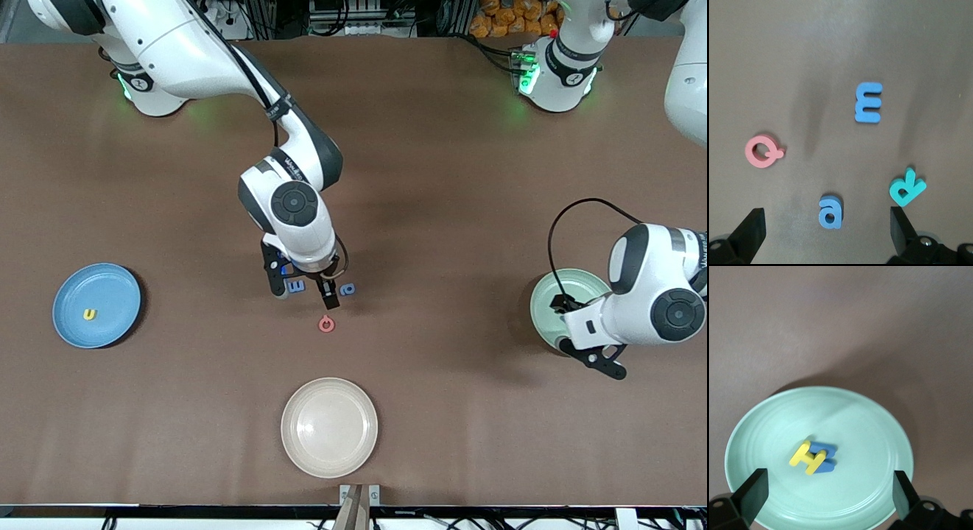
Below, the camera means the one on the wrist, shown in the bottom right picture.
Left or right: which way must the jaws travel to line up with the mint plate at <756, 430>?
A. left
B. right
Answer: A. left
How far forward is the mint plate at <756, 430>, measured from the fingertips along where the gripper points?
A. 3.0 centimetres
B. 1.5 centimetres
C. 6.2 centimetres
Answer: C. 6.2 centimetres
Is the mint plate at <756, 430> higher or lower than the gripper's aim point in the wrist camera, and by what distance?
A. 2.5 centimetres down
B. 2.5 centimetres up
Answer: B. 2.5 centimetres up
